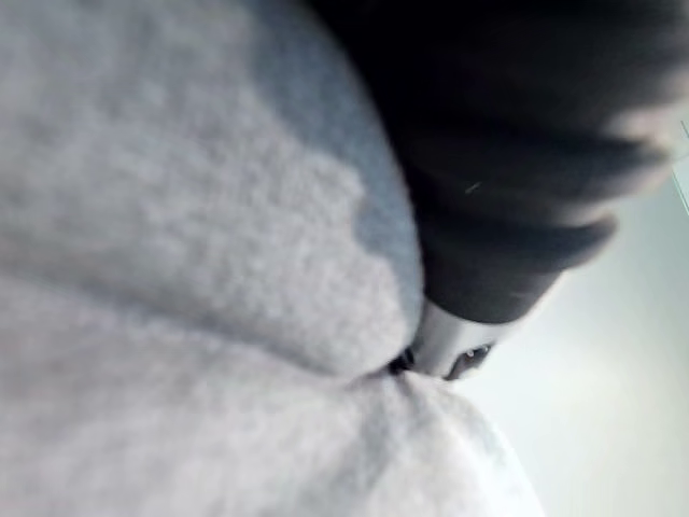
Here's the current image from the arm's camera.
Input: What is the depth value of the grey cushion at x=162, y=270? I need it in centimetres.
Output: That's 5.5 centimetres.
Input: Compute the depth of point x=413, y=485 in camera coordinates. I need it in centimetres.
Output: Estimated at 7.3 centimetres.
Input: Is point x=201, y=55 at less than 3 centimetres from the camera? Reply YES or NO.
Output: NO
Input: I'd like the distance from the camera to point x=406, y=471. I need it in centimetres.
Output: The depth is 7.3 centimetres.
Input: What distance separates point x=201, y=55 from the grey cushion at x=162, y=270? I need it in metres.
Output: Straight line: 0.034 metres.
